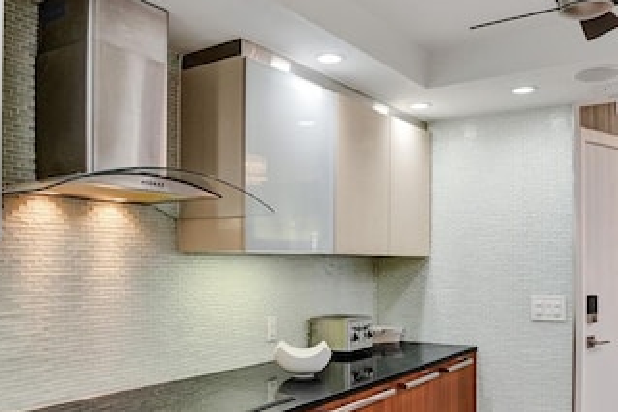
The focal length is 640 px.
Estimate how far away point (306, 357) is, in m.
2.61
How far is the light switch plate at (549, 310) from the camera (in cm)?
338.3
